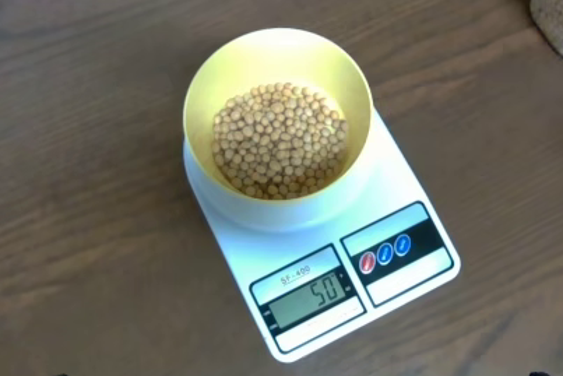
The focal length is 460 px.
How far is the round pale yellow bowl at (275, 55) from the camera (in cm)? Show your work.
Real size ≈ 13.0 cm
Opposite edges: (278, 30), (278, 229)
Apparent size = 229 - 30 = 199 px
Distance from the camera = focal length * real size / apparent size = 460 * 13.0 / 199 = 30.1 cm
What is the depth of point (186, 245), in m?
0.35
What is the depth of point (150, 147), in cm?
36.8
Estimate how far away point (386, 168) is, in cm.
33.8
